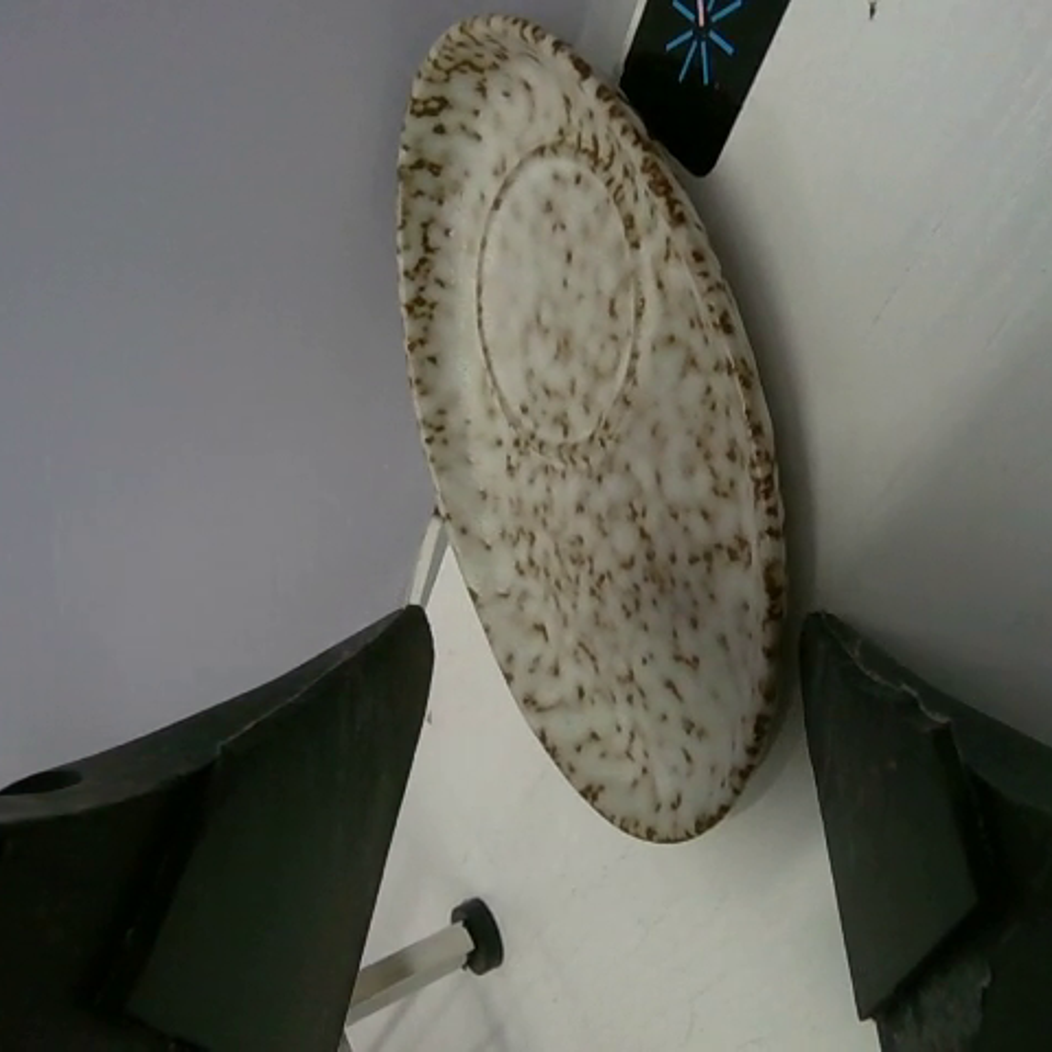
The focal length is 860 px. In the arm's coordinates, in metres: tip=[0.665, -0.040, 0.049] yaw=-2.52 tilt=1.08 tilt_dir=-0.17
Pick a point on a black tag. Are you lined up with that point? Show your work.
Black tag: at (706, 66)
Where the gripper would land if lowered vertically: (706, 613)
Gap right in the picture ≈ -0.006 m
Gap up in the picture ≈ 0.096 m
Picture right, in the arm's axes = (cos(yaw), sin(yaw)) = (cos(-2.52), sin(-2.52)) = (-0.813, -0.582)
Picture up, in the arm's axes = (-sin(yaw), cos(yaw)) = (0.582, -0.813)
Move = gap right × picture right + gap up × picture up = -0.006 × (-0.813, -0.582) + 0.096 × (0.582, -0.813) = (0.061, -0.075) m
Goal = tip + move = (0.665, -0.040) + (0.061, -0.075) = (0.726, -0.115) m
Distance to move = √(0.061² + (-0.075)²) = 0.097 m
Lined up (within 0.02 m)? 0.097 ≥ 0.02, so no
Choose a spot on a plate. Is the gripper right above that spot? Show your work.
Plate: at (597, 417)
Where the gripper would land if lowered vertically: (706, 613)
Gap right in the picture ≈ -0.033 m
Gap up in the picture ≈ 0.035 m
Picture right, in the arm's axes = (cos(yaw), sin(yaw)) = (cos(-2.52), sin(-2.52)) = (-0.813, -0.582)
Picture up, in the arm's axes = (-sin(yaw), cos(yaw)) = (0.582, -0.813)
Move = gap right × picture right + gap up × picture up = -0.033 × (-0.813, -0.582) + 0.035 × (0.582, -0.813) = (0.047, -0.009) m
Goal = tip + move = (0.665, -0.040) + (0.047, -0.009) = (0.712, -0.049) m
Distance to move = √(0.047² + (-0.009)²) = 0.048 m
Lined up (within 0.02 m)? 0.048 ≥ 0.02, so no
